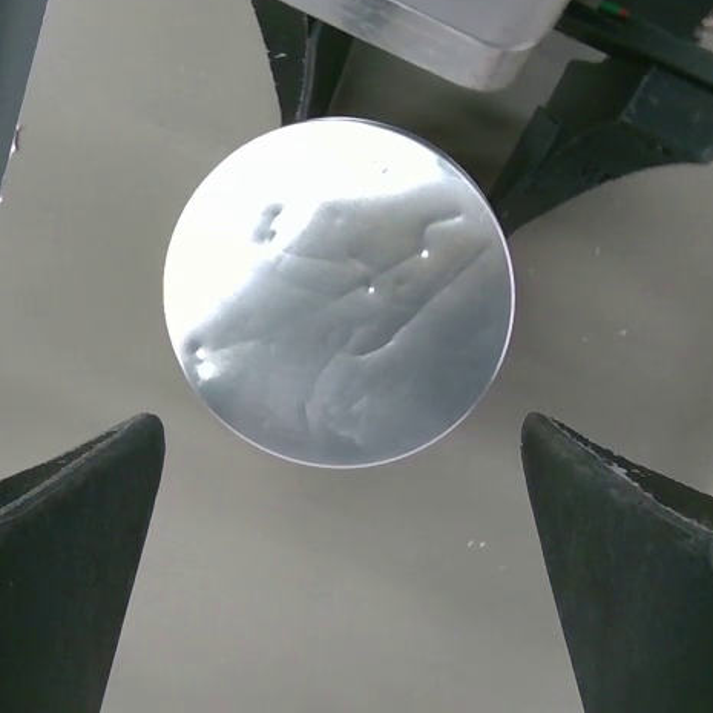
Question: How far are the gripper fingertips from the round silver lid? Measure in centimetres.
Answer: 3.9cm

